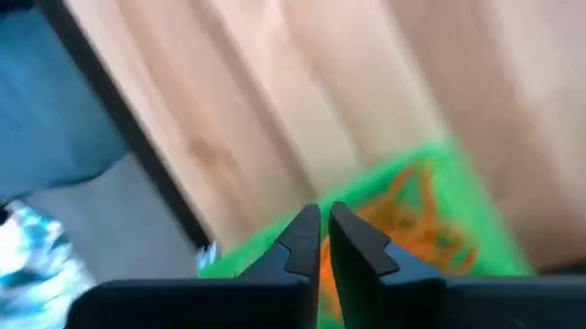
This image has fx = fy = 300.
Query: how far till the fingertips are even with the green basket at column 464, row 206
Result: 0.061 m
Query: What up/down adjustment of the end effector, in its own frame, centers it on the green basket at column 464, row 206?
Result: down by 0.029 m
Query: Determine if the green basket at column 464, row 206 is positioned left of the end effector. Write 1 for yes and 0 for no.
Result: 0
